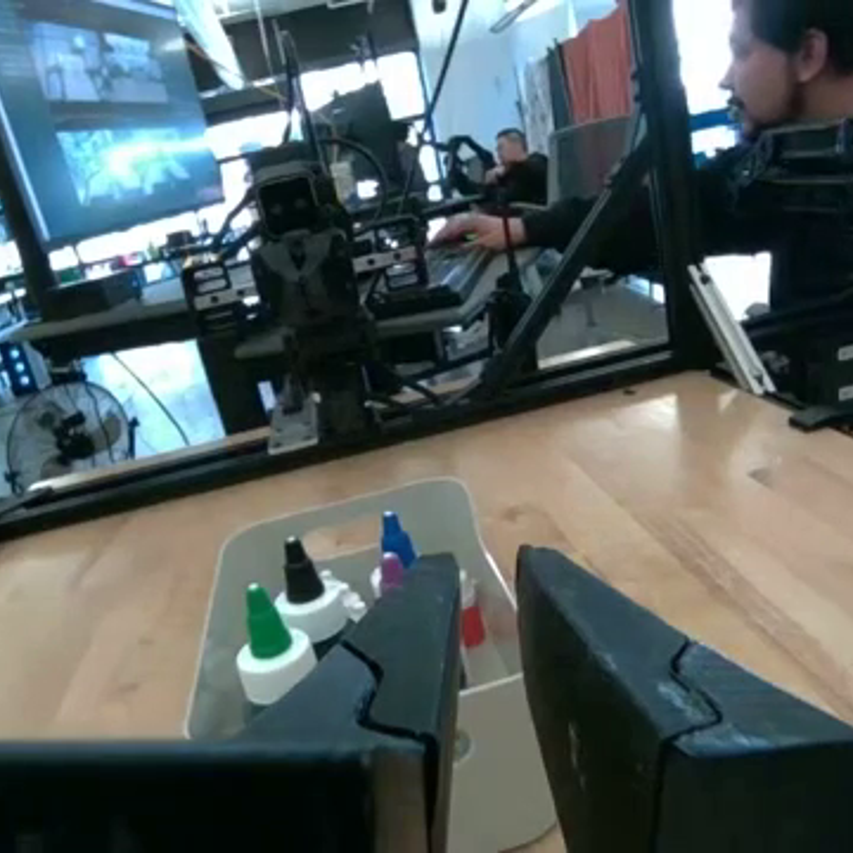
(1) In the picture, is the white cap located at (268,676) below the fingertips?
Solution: yes
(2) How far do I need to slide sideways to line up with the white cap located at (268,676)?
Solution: left by 2.4 inches
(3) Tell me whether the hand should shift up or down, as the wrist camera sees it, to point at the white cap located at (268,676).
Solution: down
